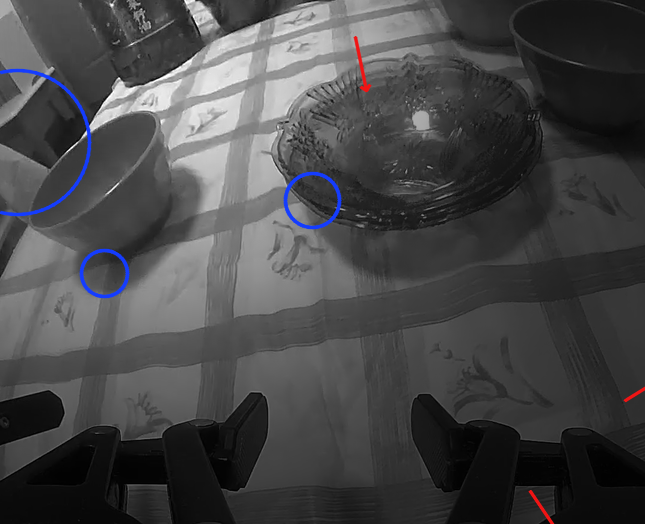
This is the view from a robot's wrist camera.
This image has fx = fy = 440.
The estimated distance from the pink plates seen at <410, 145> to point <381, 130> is 28 mm.
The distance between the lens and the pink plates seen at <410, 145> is 346 mm.
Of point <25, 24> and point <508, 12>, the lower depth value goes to point <508, 12>.
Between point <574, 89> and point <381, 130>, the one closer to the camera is point <574, 89>.
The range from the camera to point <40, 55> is 1408 mm.
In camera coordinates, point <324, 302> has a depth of 284 mm.
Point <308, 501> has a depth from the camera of 207 mm.
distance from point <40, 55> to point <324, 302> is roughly 1816 mm
